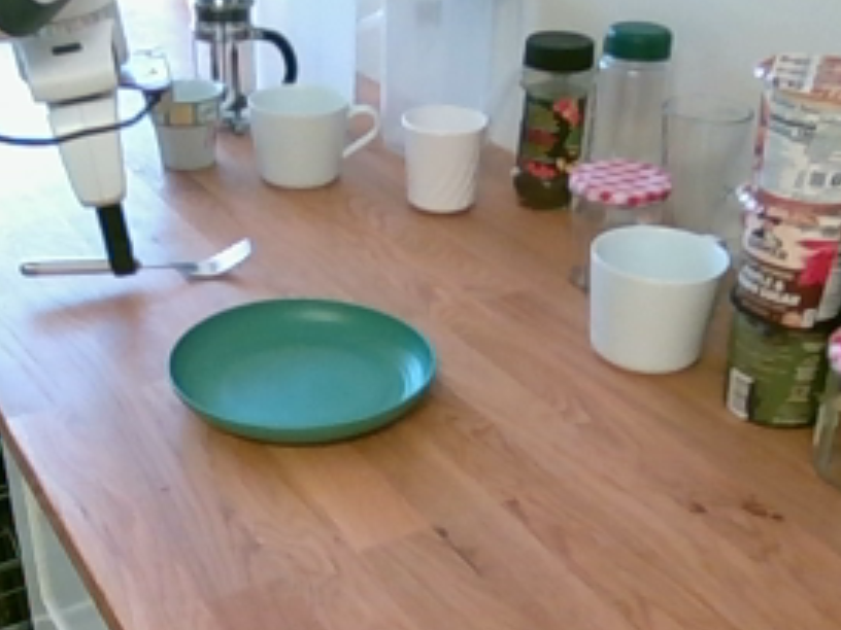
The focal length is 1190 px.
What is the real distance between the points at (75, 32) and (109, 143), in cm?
8.7
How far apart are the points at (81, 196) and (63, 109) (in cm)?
6.2
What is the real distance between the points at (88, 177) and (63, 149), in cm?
2.6
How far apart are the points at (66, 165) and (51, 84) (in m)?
0.06
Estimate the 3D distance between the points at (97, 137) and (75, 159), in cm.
2.2
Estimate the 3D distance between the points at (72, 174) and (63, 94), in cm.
5.7
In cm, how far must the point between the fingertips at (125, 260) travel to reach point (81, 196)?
14.6
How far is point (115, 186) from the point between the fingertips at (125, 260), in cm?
14.7
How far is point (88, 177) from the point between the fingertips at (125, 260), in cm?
15.4
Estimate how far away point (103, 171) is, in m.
0.87
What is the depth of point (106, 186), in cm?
87.8
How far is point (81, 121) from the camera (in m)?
0.86
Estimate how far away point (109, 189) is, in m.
0.88
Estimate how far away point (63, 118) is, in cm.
85.6
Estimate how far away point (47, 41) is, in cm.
86.9
